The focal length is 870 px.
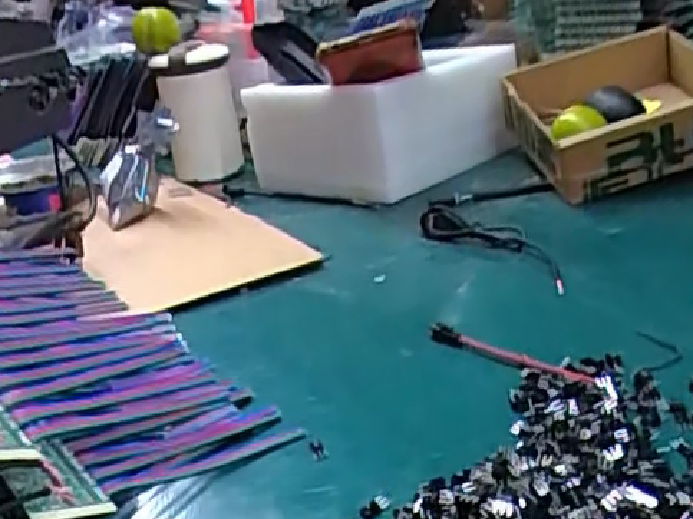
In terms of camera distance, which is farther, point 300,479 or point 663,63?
point 663,63

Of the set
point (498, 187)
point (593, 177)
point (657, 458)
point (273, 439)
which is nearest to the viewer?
point (657, 458)

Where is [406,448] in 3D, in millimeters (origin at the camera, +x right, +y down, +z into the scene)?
(26, 83, 380)

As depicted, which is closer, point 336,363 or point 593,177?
point 336,363

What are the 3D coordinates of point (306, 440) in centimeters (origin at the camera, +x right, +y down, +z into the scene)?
(-1.8, 8.3, 39.5)

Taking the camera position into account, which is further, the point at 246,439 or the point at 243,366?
the point at 243,366

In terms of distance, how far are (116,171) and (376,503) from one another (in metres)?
0.489

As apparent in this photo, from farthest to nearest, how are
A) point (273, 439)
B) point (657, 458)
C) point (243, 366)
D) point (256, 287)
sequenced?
point (256, 287)
point (243, 366)
point (273, 439)
point (657, 458)

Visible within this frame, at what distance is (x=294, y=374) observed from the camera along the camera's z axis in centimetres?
45.2

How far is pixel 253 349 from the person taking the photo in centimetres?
47.7

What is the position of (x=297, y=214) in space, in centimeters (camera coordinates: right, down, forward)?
(-4.0, -3.7, 71.1)

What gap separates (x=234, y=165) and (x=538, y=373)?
0.560 meters

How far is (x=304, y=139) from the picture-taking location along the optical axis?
72.6cm

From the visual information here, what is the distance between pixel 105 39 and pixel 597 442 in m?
2.065

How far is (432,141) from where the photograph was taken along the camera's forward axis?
0.706 metres

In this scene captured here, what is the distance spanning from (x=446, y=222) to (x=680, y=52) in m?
0.292

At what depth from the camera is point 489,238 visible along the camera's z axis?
0.596 meters

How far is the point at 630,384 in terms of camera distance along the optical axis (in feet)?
1.311

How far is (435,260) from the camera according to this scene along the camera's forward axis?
1.943 feet

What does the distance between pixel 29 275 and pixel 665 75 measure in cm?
55.8

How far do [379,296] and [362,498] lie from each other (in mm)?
209

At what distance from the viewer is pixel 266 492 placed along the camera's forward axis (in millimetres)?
362

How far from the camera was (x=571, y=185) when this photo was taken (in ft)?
2.084
